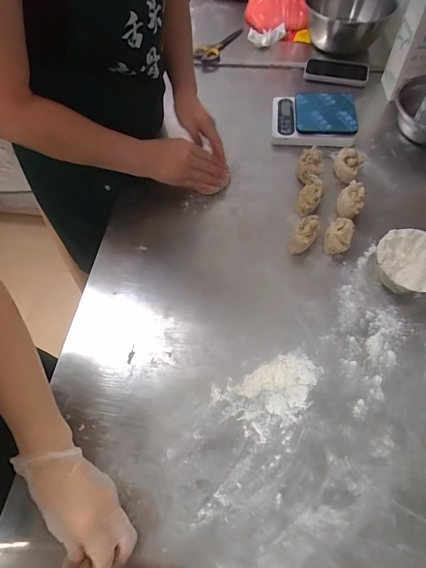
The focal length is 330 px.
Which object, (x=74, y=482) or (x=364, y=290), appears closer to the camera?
(x=74, y=482)

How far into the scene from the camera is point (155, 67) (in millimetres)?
524

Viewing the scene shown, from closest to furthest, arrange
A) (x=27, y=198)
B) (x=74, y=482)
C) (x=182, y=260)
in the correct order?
(x=74, y=482) < (x=182, y=260) < (x=27, y=198)

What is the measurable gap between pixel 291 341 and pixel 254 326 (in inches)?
2.30

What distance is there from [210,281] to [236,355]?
13.6 cm

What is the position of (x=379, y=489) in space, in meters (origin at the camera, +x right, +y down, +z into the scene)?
(0.202, 0.250, 0.401)

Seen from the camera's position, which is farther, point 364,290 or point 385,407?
point 364,290

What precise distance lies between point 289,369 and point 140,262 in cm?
30.6

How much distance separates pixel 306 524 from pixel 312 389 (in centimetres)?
15.6

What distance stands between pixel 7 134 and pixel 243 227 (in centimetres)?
38.0

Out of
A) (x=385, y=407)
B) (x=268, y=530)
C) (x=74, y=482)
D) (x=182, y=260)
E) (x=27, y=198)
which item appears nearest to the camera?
(x=74, y=482)

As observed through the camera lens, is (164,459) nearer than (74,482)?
No

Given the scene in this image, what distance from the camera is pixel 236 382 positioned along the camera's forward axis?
46.5 cm

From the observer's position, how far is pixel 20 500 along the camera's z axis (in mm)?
424

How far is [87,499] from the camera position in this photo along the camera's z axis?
0.34 metres

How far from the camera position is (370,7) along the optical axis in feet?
2.74

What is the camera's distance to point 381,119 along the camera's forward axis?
781mm

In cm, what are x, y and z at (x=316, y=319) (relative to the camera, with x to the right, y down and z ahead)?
(16.0, 5.4, 50.7)

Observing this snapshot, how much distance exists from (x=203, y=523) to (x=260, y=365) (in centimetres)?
20.4

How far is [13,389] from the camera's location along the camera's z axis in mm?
342

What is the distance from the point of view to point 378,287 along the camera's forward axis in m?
0.54

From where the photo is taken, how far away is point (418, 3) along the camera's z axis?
2.009 ft

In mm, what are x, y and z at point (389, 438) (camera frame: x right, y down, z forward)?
(229, 200, 428)
